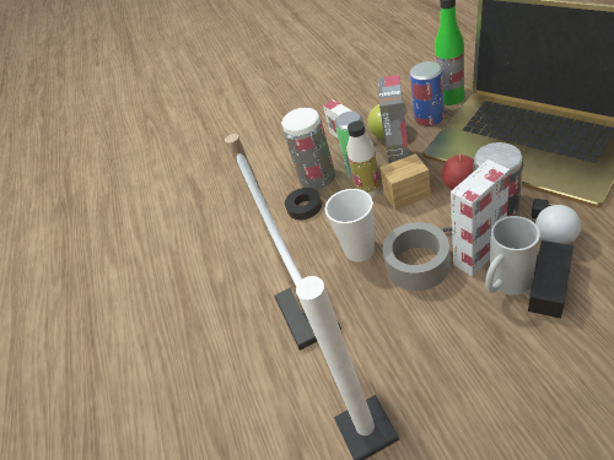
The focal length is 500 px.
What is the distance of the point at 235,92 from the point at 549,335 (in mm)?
1006

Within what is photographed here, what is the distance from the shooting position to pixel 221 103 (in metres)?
1.340

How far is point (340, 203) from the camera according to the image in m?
0.843

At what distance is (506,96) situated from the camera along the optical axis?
41.30 inches

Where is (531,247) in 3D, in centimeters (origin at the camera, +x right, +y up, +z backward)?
(30.9, -2.4, -67.1)

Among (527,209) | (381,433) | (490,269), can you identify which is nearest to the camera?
(381,433)

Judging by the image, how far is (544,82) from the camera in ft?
3.206

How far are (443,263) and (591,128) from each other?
0.449 m

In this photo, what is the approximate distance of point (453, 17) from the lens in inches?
38.51

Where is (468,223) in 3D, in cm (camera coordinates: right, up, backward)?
(23.3, 0.9, -70.7)

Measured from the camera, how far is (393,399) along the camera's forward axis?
0.688 metres

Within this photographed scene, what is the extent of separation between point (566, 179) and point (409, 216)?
0.285 metres

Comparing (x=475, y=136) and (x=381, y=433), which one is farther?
(x=475, y=136)

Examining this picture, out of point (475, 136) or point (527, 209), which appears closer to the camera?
point (527, 209)

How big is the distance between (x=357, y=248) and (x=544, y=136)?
44.9 cm

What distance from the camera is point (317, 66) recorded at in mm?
1358

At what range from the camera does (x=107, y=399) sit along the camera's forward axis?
0.804 meters
